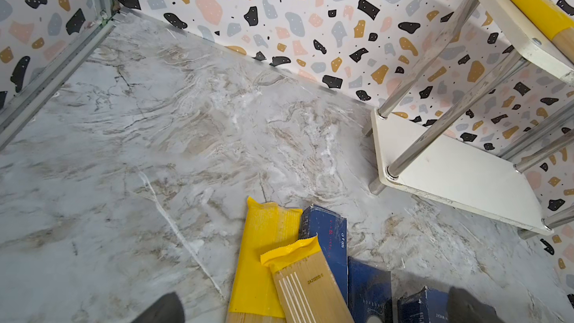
[INFO] forward reach from the gripper tips to the spaghetti box @ (369, 282) (millimetres): 223
[INFO] L/R of the spaghetti box @ (369, 282) w.r.t. gripper: right
